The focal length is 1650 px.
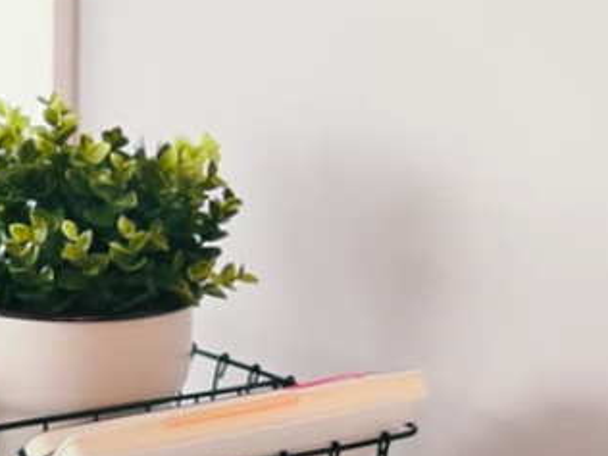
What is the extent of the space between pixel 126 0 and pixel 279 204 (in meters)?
0.21

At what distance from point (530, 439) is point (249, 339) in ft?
0.77

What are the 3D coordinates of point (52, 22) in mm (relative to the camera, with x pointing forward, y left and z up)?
(1170, 178, 147)

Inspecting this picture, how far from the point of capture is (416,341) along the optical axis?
0.94 meters

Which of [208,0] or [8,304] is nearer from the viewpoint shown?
[8,304]

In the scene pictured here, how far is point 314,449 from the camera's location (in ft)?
2.64

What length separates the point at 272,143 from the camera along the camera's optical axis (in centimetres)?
103

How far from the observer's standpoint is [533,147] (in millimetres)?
873

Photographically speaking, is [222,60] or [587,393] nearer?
[587,393]

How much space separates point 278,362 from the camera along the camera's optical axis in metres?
1.04

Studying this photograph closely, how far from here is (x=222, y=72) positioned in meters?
1.07

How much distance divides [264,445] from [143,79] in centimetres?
41

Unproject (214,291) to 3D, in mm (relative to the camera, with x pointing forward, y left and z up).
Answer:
(900, 49, -35)

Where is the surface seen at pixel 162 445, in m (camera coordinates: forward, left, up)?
(0.75, 0.06, -0.10)

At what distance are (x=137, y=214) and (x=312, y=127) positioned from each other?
16 centimetres

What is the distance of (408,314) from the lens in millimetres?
947

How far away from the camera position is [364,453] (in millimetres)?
832

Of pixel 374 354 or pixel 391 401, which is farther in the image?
pixel 374 354

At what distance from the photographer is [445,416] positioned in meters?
0.93

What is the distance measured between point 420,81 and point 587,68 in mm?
116

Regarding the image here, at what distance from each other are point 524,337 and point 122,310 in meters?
0.21
